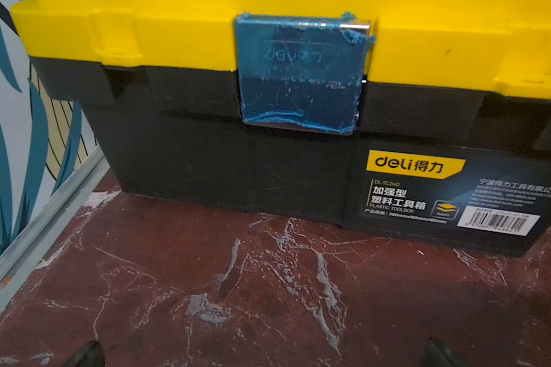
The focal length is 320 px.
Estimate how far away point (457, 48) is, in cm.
13.9
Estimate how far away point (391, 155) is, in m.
0.194
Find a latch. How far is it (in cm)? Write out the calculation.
Position in the image: (299, 75)
Edge pixels: (238, 75), (364, 74)
Span in the image = sqrt((364 - 238)^2 + (75 - 74)^2) = 126 px
Actual span ≈ 6.4 cm
Depth = focal length * actual span / span in the image = 320 * 6.4 / 126 = 16.3 cm
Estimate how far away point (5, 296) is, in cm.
23.0
